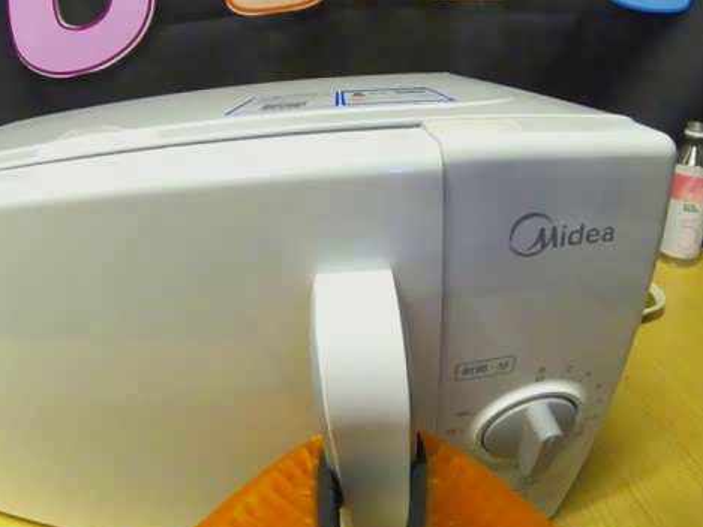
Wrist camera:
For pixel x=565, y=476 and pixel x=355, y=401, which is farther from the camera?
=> pixel x=565, y=476
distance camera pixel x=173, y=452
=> 155 mm
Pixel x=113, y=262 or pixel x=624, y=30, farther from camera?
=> pixel x=624, y=30
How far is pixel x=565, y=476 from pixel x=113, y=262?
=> 204 mm
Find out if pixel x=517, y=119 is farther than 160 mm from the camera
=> no
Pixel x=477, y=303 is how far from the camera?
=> 127 mm
